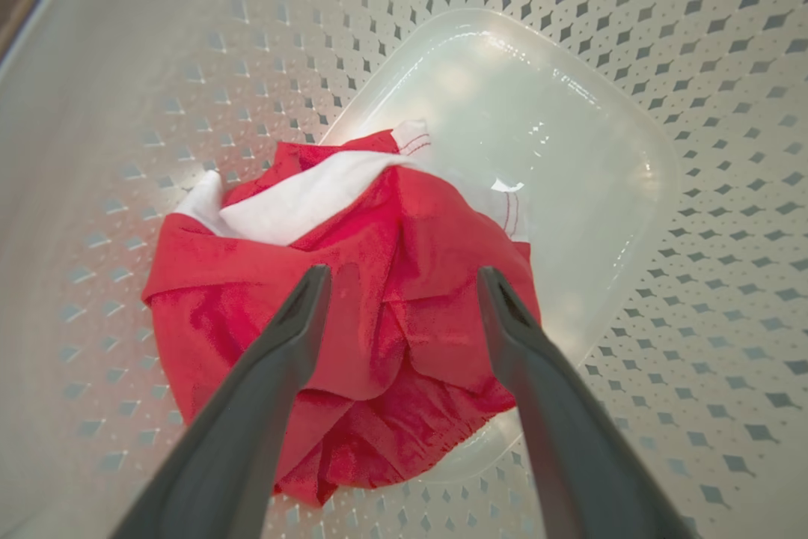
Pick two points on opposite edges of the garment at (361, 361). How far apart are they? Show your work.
Actual size ≈ 16.7 cm
Edge pixels: (296, 144), (398, 482)
Size in pixels = sqrt((398 - 296)^2 + (482 - 144)^2) = 353 px
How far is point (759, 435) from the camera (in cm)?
12.4
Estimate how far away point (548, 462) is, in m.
0.066
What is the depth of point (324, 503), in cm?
16.3
